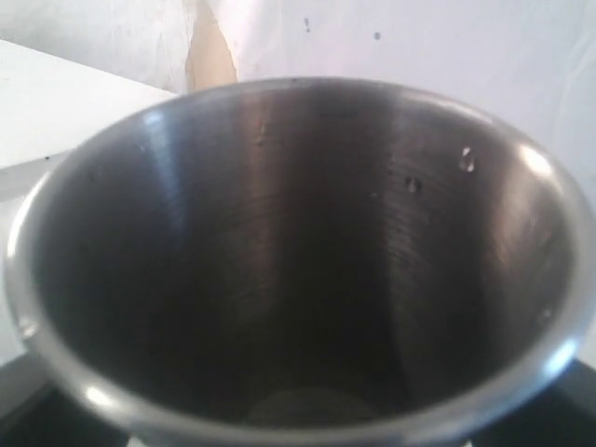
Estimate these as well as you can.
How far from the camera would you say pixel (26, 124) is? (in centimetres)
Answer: 47.4
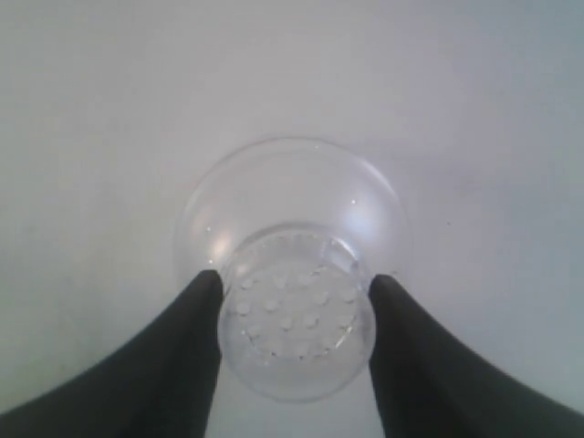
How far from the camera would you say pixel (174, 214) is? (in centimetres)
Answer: 18.9
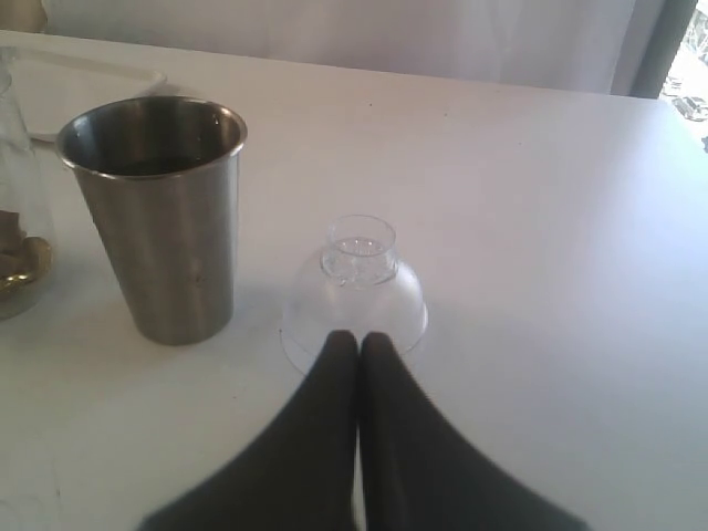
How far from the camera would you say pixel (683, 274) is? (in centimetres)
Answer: 39.4
